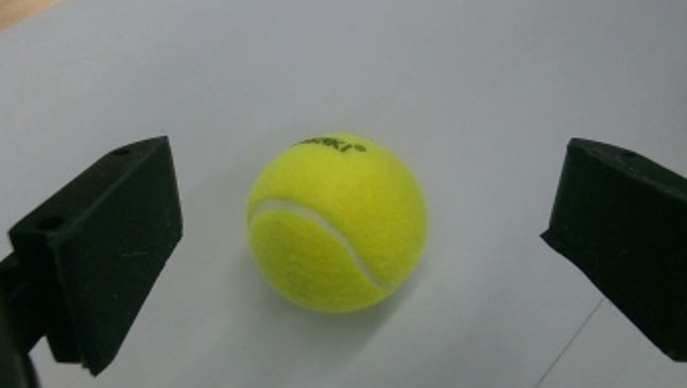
Input: From the camera, how far is the spot at (44, 205)?
Output: The spot at (44, 205) sits about 6.7 cm away.
Input: From the camera, how far is the spot at (546, 351)?
Output: The spot at (546, 351) sits about 18.3 cm away.
Input: From the camera, how far is the spot at (158, 148)?
Output: The spot at (158, 148) sits about 8.6 cm away.
